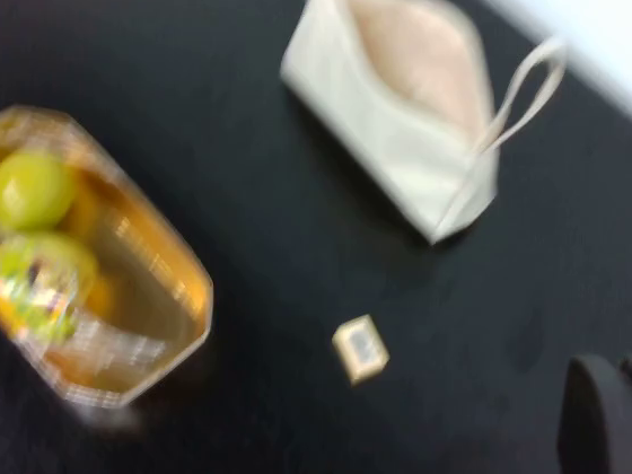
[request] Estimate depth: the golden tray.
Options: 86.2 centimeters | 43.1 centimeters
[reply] 43.1 centimeters
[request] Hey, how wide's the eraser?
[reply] 3.1 centimeters
